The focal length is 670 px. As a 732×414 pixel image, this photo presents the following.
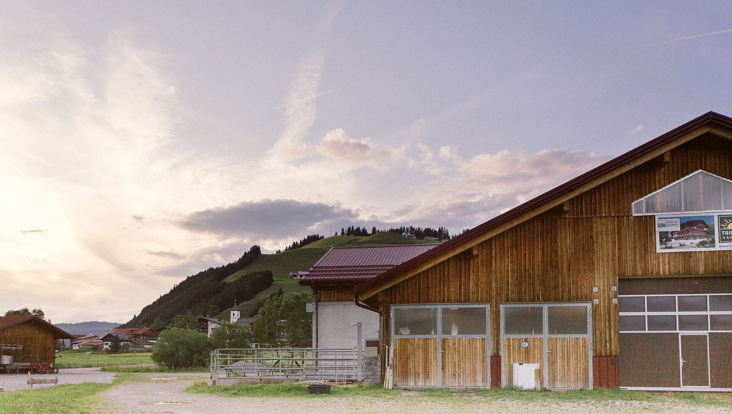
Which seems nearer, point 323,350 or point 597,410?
point 597,410

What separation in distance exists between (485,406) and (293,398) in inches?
217

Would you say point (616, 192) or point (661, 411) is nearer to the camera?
point (661, 411)

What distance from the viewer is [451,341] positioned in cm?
2050

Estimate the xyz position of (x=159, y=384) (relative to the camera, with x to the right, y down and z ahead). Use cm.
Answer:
(-832, 715, 2695)

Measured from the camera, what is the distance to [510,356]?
19.9 m

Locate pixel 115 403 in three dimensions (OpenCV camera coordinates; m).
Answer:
(-6.94, 5.43, 18.55)

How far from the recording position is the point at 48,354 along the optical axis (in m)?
46.6

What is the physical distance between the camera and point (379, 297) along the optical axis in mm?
20891

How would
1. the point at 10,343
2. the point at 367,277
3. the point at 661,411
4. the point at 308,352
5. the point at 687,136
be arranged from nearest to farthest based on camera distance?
the point at 661,411 < the point at 687,136 < the point at 367,277 < the point at 308,352 < the point at 10,343

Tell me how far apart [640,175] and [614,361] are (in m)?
5.45

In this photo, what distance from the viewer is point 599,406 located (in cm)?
1612

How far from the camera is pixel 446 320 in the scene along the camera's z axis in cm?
2056

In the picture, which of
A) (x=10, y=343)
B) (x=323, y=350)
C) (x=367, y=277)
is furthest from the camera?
(x=10, y=343)

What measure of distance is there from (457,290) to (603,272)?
4.30m

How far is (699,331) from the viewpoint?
19250mm

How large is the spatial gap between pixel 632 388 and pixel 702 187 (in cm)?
616

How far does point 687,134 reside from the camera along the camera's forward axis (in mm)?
19047

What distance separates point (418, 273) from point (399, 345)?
2.32 metres

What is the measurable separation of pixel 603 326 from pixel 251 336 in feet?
113

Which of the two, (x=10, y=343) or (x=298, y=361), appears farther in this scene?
(x=10, y=343)

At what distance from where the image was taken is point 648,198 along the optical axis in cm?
1953

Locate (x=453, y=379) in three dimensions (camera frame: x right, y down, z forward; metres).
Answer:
(2.65, 5.22, 20.27)
